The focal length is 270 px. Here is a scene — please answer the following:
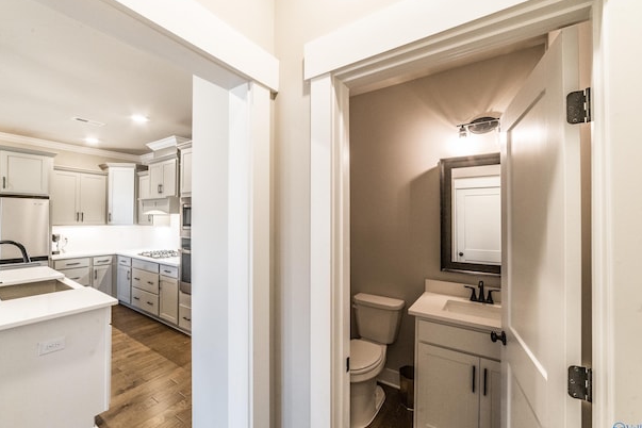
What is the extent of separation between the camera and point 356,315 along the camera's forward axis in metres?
2.35

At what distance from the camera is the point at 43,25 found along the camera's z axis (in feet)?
5.26

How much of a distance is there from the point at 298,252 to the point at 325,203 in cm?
23

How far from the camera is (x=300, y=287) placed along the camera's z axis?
1.03 metres

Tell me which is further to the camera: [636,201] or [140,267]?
[140,267]

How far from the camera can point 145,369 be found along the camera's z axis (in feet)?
8.62

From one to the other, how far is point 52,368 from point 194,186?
1.63 metres

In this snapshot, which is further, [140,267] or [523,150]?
[140,267]

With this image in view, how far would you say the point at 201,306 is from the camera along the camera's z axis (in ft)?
4.30

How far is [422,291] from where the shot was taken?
2220mm

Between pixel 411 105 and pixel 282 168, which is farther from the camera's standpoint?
pixel 411 105

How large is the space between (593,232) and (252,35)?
48.5 inches

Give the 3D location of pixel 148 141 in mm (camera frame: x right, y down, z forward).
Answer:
(-2711, -1148, 4176)

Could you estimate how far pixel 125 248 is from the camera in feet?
16.4

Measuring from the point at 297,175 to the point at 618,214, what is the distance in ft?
2.88

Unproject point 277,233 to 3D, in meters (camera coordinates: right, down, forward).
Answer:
(-0.18, 0.08, 1.10)

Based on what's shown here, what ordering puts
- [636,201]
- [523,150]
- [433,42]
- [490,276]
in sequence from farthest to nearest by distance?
[490,276] > [523,150] > [433,42] > [636,201]

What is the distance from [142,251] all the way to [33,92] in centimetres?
284

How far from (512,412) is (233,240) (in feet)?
4.36

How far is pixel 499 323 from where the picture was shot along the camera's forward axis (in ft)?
5.21

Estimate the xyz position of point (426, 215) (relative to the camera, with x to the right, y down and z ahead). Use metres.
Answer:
(0.88, 0.01, 2.21)

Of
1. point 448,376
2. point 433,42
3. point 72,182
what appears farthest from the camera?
point 72,182

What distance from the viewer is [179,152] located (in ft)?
11.7
